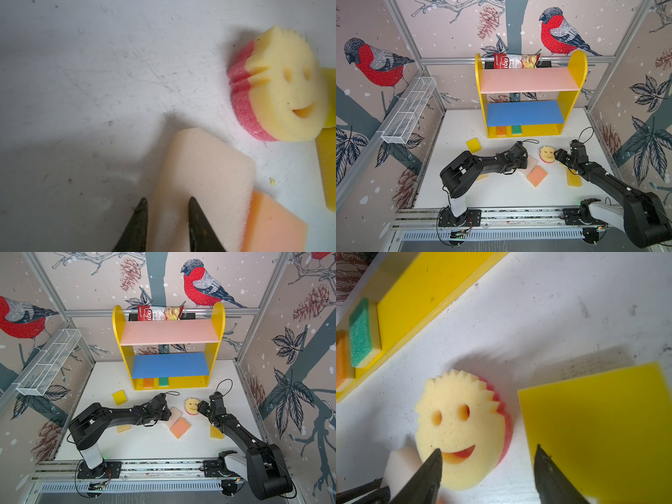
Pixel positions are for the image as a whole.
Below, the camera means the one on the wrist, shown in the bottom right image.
> Tell me the end-effector-frame translation to the yellow sponge at x=596, y=435. Answer in a sentence.
It needs 6.9 centimeters to the right, 1.4 centimeters up and 0.2 centimeters forward.
> Left of the end effector or right of it, where's the smiley sponge at x=459, y=430? Answer in a sentence.
I'm going with left.
> What is the remaining forward travel for the fingers to reach the smiley sponge at x=459, y=430? Tell me briefly.
3.6 centimeters in the pointing direction.
